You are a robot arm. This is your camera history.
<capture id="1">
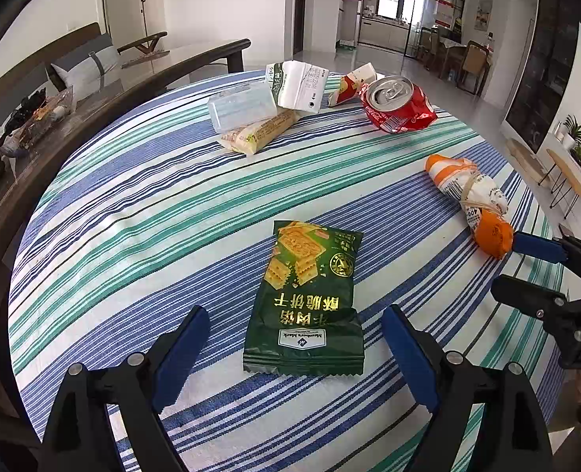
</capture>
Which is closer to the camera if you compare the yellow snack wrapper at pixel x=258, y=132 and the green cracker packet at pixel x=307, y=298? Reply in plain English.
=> The green cracker packet is closest.
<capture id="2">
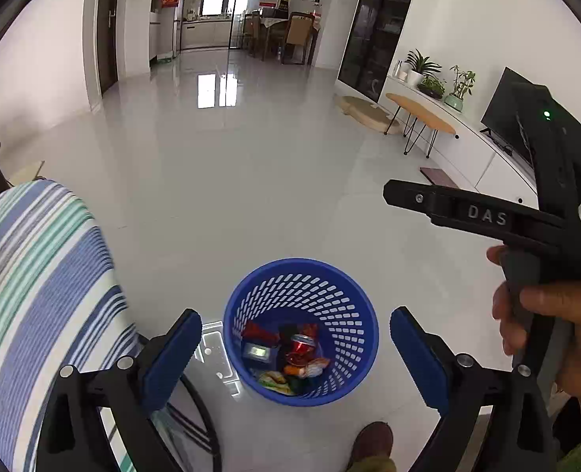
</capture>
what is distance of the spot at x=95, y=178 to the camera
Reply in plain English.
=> 871 millimetres from the camera.
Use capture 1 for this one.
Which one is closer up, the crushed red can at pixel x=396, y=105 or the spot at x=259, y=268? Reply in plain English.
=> The spot at x=259, y=268, it seems.
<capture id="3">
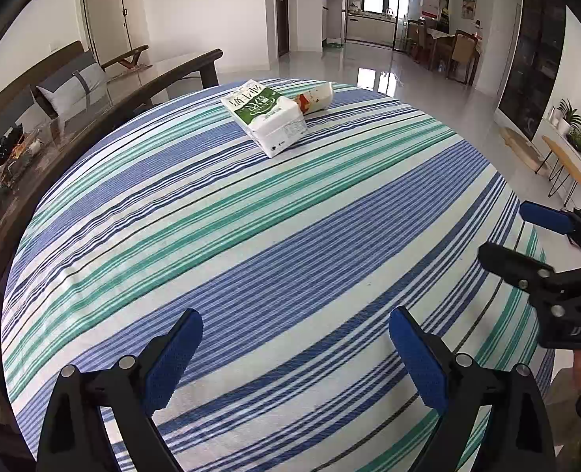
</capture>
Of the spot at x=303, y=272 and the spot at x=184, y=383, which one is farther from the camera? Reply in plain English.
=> The spot at x=303, y=272 sits farther back.
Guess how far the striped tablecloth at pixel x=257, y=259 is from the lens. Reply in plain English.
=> Maybe 154 millimetres.
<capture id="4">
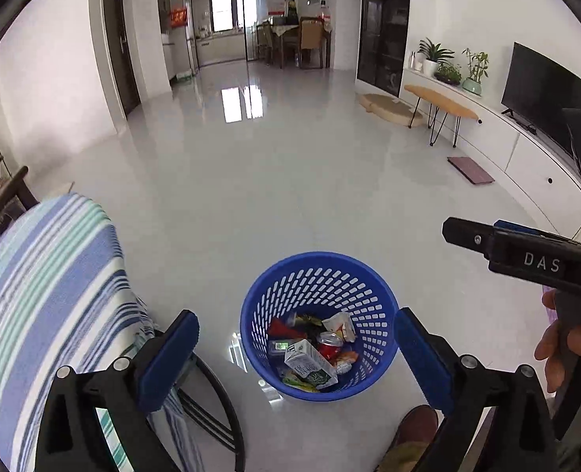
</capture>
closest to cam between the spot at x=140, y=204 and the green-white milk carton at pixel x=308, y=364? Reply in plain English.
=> I'd say the green-white milk carton at pixel x=308, y=364.
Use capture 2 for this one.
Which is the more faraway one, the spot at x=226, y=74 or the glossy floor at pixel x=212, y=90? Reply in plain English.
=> The farther one is the spot at x=226, y=74.
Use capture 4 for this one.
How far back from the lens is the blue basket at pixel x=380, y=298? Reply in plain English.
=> Approximately 392 millimetres.
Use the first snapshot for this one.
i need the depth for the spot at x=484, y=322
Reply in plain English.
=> 111 millimetres.
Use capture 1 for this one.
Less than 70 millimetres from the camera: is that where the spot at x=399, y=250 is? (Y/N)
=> N
